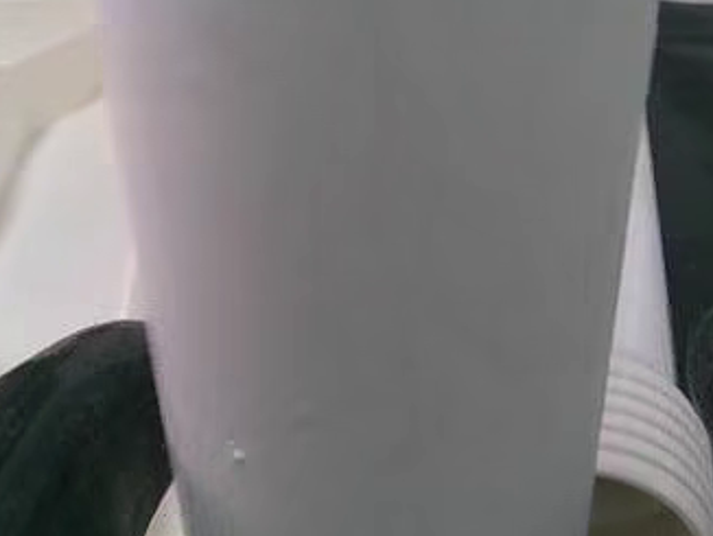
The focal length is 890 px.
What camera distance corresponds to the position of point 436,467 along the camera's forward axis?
0.211 feet

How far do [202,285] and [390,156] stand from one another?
0.017m

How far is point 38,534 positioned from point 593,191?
0.047m

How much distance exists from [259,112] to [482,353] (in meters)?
0.023

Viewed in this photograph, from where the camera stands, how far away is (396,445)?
0.063 m

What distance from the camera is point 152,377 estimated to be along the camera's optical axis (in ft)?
0.260

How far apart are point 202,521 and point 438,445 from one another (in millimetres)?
23

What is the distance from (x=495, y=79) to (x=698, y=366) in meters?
0.058

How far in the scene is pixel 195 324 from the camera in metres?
0.064

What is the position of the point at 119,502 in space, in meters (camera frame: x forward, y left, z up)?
(0.074, 0.020, -0.020)

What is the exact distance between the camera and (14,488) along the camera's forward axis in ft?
0.210

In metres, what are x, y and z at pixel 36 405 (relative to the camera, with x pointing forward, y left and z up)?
(0.071, 0.026, -0.011)

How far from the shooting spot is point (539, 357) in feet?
0.209

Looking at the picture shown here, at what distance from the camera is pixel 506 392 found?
2.49 inches

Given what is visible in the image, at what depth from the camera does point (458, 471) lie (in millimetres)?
65

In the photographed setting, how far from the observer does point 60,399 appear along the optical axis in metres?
0.072

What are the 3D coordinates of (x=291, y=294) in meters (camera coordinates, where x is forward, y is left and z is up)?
(0.058, 0.004, -0.002)
